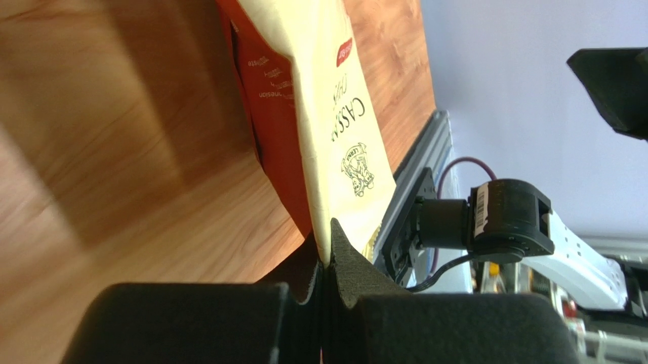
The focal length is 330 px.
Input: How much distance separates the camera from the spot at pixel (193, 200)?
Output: 156 millimetres.
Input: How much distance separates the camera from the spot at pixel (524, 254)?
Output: 338 millimetres.
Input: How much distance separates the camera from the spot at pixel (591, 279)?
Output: 380 millimetres.
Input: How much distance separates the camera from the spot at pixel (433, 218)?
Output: 393 millimetres.
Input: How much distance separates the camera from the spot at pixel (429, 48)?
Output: 580 millimetres.
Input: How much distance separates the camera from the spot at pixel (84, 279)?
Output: 117 millimetres.
